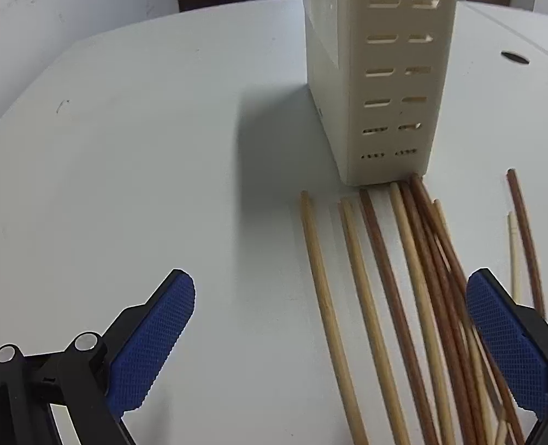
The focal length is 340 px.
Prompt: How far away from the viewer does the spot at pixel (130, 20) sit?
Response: 111.9cm.

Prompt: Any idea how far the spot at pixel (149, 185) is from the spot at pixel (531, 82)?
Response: 44.3cm.

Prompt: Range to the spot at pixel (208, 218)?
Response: 21.8cm.

